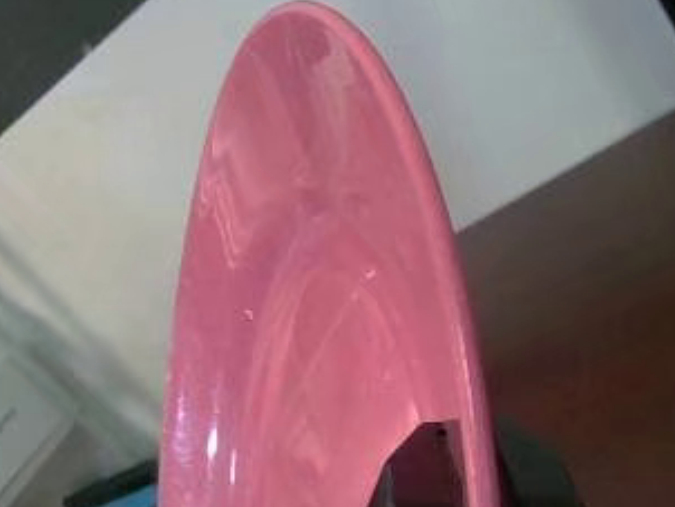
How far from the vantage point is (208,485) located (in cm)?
21.4

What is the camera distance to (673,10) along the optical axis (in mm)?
687

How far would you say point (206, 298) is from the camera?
21.6 cm

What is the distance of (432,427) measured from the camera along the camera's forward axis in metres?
0.095

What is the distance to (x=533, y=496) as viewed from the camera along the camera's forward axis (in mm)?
80

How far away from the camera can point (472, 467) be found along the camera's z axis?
0.076 m

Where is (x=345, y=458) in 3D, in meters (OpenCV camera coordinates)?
(0.001, 0.039, 0.167)

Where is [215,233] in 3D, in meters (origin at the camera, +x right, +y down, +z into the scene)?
(-0.028, -0.004, 0.208)

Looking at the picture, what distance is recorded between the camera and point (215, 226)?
20.7 cm

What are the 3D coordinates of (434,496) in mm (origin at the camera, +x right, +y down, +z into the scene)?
(9, 23, 83)

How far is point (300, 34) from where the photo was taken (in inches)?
5.86

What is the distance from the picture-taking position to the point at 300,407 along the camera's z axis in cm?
18.5
